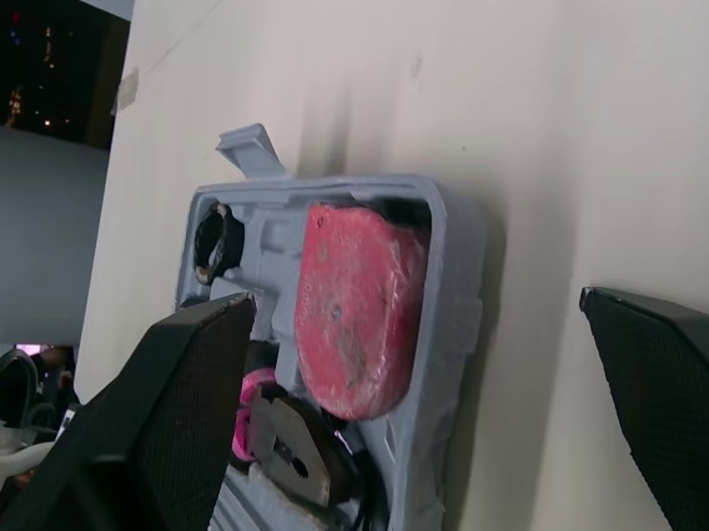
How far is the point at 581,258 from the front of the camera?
0.102 m

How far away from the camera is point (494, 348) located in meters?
0.119

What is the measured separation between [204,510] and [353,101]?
14.3 cm

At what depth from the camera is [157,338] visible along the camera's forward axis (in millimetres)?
71

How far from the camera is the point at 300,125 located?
21.5 centimetres

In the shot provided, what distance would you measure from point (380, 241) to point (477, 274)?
2.6cm

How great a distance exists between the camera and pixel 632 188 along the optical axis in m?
0.095

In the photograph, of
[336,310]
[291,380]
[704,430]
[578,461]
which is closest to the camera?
[704,430]

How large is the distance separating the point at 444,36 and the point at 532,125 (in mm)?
44

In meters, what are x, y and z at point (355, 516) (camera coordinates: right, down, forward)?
(0.000, 0.072, 0.140)

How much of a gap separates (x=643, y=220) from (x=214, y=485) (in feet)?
0.297

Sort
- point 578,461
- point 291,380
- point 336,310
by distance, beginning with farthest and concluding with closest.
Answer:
point 291,380
point 336,310
point 578,461

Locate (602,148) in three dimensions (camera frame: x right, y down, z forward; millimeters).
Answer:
(53, -25, 101)

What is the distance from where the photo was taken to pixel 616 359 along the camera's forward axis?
0.281 feet

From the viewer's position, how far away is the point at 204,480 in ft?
0.240

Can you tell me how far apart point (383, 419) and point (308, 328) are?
0.125 ft

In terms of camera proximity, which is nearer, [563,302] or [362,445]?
[563,302]

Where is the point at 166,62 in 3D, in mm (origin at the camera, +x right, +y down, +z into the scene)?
(-178, -193, 467)

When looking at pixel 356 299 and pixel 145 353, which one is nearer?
pixel 145 353

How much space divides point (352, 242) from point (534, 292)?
5.3 centimetres

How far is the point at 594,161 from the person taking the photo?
0.102 metres

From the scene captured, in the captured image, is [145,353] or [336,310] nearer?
[145,353]

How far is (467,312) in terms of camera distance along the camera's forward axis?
0.118 m
